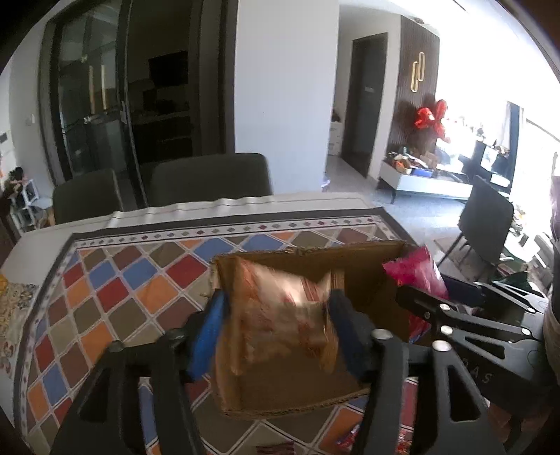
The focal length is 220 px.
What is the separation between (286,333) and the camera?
3.91 inches

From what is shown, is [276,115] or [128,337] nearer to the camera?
[128,337]

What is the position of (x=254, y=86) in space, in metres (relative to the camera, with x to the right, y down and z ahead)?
(-0.127, -0.843, 0.983)

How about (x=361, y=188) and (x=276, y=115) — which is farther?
(x=361, y=188)

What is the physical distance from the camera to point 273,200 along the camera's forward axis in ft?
1.959

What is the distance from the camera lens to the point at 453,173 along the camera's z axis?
229.5cm

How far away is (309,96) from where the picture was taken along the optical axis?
106.9 cm

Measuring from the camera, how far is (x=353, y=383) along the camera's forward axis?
0.225 m

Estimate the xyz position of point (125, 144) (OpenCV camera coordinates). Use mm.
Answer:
(-1014, -623, 1073)

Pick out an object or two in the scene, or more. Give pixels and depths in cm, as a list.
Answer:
- orange-and-beige snack bag [280, 315]: 10.1 cm
- pink bag [417, 268]: 14.1 cm
- open cardboard box [359, 275]: 25.3 cm

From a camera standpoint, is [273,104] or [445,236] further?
[445,236]

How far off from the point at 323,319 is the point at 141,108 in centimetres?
366.9

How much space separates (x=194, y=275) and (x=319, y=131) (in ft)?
3.966

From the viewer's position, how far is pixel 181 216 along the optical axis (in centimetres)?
52.1

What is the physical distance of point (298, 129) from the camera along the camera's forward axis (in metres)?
1.199

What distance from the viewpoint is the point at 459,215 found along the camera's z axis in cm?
212.1

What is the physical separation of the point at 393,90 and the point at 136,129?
11.388 feet

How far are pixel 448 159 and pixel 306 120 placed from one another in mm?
2537
